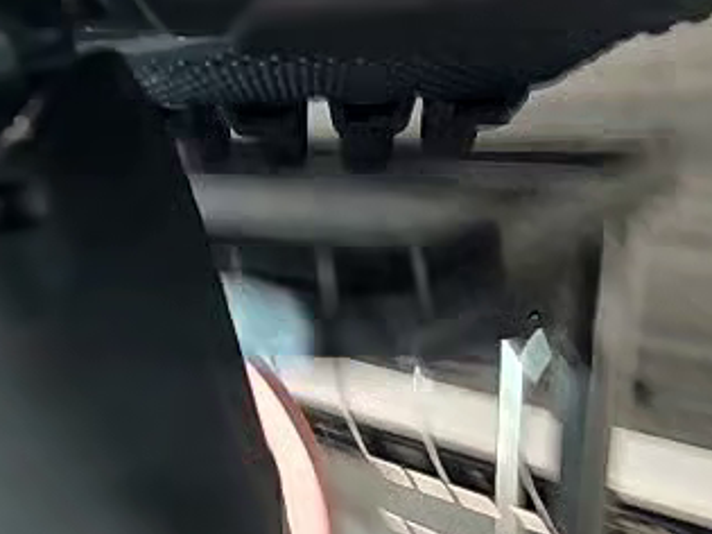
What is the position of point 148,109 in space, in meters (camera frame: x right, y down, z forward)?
(-0.019, -0.014, 0.062)

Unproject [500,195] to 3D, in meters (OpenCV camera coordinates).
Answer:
(0.021, -0.010, 0.102)

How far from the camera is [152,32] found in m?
0.06

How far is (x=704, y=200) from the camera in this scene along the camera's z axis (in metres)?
0.61

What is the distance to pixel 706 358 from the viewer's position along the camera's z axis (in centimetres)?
63.6

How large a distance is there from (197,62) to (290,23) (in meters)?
0.02

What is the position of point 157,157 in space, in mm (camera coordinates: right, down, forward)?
(-18, -10, 61)

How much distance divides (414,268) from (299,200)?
0.02m

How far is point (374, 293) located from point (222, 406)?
0.116ft

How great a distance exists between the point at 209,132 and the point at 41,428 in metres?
0.06

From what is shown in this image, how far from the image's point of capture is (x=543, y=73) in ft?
0.26

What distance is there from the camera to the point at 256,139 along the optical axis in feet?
0.35

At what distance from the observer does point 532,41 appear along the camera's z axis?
0.212ft

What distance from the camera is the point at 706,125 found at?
1.956 feet

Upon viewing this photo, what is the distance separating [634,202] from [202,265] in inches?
4.28

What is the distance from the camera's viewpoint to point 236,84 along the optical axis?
0.08 m

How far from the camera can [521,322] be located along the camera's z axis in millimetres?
125
